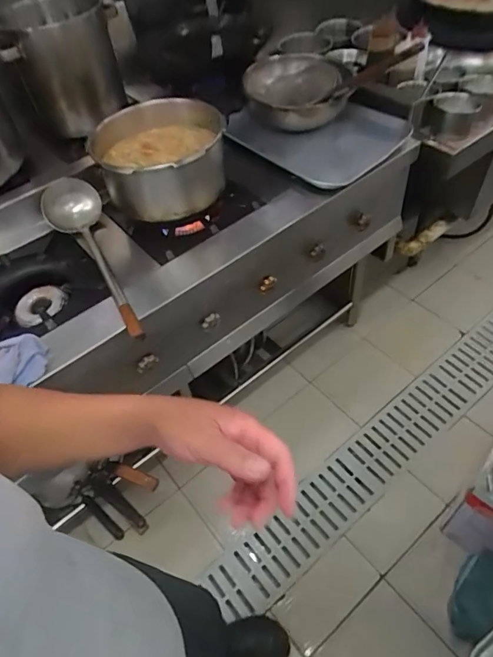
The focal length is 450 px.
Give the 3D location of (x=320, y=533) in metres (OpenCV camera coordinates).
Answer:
(0.231, 0.641, 1.412)

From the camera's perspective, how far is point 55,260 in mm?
1026

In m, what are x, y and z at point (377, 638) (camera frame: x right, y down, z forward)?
(0.357, 0.847, 1.233)

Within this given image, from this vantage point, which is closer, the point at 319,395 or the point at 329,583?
the point at 329,583

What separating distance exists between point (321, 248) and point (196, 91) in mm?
596

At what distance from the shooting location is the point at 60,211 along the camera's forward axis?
3.521 feet

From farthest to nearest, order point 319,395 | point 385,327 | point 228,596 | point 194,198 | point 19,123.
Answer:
point 385,327, point 319,395, point 228,596, point 19,123, point 194,198

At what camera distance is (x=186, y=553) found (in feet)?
4.63

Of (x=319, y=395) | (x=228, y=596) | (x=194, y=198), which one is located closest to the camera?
(x=194, y=198)

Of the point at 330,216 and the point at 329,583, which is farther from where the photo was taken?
the point at 329,583

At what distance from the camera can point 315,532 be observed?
4.641 feet

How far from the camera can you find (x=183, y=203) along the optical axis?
3.155ft

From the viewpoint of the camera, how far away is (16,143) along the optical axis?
1.09 metres

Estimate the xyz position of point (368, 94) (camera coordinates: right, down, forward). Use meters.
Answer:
(0.318, -0.611, 1.178)

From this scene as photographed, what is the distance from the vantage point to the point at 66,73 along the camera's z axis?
3.598 ft

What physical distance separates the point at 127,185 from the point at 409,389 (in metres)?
1.29

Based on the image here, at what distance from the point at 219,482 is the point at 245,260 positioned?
835 mm

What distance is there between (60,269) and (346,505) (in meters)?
1.12

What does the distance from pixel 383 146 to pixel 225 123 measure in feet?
1.52

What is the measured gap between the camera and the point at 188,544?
4.685 ft

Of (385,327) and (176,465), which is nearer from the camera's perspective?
(176,465)

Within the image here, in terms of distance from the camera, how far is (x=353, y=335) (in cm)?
188.5

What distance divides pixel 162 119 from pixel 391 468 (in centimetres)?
127.9
